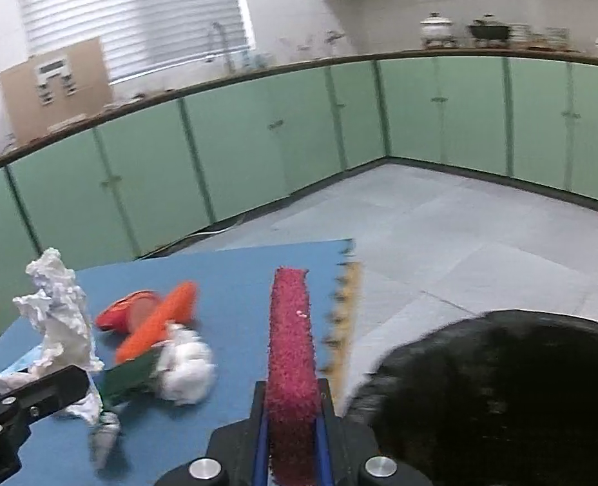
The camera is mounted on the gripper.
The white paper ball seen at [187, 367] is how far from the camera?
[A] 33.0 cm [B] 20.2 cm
[A]

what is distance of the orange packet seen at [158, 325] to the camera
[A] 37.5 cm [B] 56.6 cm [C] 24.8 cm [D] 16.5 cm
[A]

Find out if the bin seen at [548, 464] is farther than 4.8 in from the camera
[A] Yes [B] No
[A]

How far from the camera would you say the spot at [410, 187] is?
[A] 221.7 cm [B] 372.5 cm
[A]

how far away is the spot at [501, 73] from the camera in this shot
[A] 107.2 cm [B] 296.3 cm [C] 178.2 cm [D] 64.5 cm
[C]

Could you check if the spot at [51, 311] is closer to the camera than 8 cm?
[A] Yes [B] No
[B]

